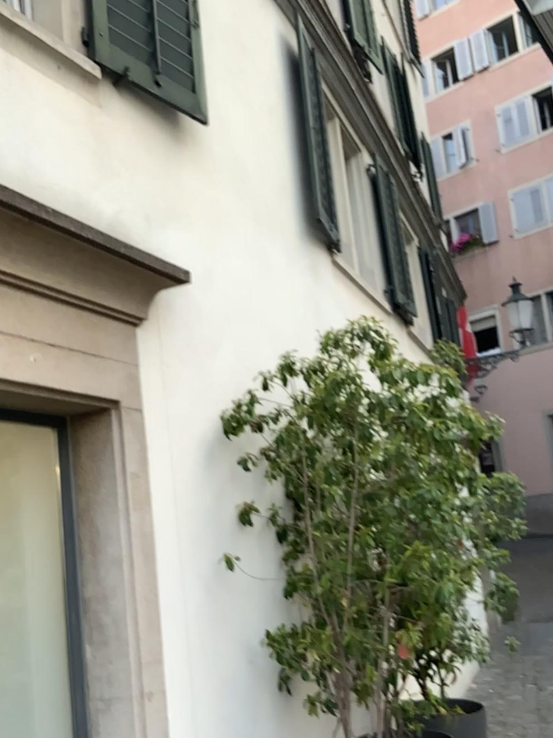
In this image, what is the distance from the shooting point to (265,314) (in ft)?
16.4

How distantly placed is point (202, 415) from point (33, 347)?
1.13 meters

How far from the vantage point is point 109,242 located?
11.2 feet

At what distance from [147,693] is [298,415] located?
4.70ft

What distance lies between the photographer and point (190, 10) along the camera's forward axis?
179 inches

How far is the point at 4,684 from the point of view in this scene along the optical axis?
11.8 ft

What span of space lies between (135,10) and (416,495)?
247cm

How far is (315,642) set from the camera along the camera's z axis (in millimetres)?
3859

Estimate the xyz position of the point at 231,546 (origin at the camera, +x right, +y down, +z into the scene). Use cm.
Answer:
(-20, 80, 408)

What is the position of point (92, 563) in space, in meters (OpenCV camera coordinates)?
(-0.69, 0.73, 3.40)

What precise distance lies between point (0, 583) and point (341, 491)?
1.47m

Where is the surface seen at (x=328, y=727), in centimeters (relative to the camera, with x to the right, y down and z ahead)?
(27, 182, 453)

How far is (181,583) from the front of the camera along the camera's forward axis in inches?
143

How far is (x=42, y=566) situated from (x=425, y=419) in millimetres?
1714

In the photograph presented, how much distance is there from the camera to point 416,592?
150 inches

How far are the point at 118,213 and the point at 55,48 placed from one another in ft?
2.22

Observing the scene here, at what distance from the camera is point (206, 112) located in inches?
182

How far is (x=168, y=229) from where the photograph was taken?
410 centimetres
